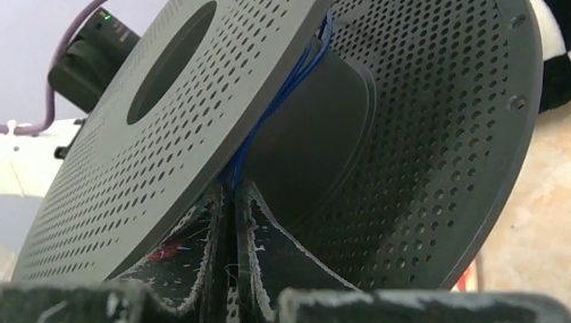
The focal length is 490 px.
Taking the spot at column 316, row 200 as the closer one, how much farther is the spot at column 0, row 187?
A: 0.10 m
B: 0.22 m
B
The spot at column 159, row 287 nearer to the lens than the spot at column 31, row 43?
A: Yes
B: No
A
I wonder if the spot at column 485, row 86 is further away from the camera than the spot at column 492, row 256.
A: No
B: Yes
A
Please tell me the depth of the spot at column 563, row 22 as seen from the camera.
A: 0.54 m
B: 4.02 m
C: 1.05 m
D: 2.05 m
A
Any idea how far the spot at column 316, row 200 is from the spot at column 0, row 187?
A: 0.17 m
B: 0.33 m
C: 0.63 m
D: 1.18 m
B
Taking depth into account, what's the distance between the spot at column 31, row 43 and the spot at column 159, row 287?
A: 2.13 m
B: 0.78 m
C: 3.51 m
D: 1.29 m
B
